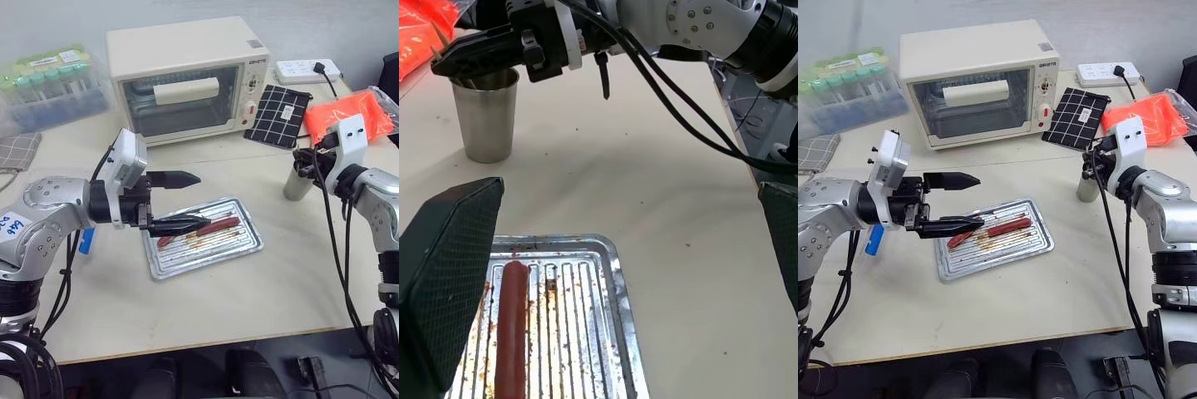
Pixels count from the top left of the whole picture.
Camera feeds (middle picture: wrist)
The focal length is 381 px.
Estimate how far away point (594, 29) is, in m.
0.296
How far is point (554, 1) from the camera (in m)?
0.273
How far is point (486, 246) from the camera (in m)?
0.090
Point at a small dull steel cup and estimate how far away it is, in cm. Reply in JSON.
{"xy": [485, 114], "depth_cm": 33.2}
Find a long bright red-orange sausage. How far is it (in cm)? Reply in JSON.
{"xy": [509, 327], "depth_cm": 23.0}
